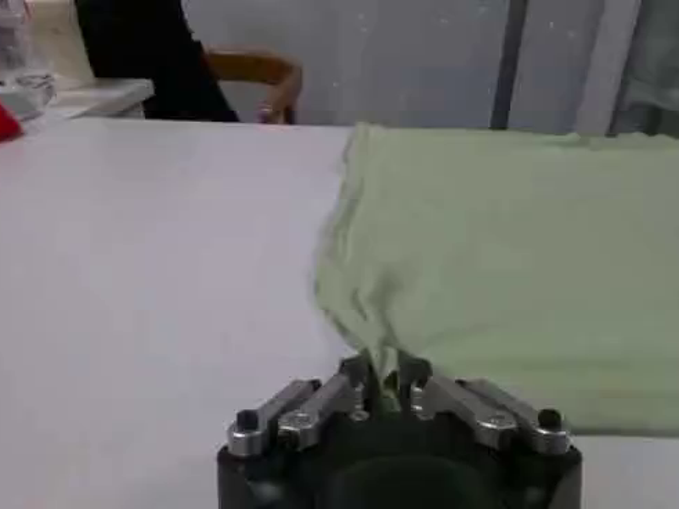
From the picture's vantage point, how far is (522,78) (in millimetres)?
1715

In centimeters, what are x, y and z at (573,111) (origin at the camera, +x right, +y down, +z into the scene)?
(91.4, -55.9, 174.6)

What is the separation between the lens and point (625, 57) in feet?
4.38

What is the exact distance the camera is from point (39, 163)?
43.5cm

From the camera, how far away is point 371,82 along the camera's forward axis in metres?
1.78

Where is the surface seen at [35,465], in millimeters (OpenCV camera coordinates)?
(-114, 79, 174)

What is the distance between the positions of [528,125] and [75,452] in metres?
1.94

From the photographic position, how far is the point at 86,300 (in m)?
0.26

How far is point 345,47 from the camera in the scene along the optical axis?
172.0 cm

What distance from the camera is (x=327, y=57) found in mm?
1748

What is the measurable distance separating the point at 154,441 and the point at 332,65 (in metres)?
1.77

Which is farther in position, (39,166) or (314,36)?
(314,36)

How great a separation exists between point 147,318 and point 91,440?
0.07 metres

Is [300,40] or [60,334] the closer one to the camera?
[60,334]

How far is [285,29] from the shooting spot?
5.598 ft

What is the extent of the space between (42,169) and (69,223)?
5.03 inches

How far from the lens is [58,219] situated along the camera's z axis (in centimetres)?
33.8

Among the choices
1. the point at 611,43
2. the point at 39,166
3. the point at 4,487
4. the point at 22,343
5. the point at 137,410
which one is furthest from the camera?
the point at 611,43

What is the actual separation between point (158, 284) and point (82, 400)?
8.4 cm

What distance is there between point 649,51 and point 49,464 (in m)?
1.55

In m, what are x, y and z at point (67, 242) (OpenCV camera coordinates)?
(-0.183, -0.008, 0.312)

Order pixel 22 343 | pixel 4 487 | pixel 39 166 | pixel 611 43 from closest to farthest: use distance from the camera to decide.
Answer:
1. pixel 4 487
2. pixel 22 343
3. pixel 39 166
4. pixel 611 43
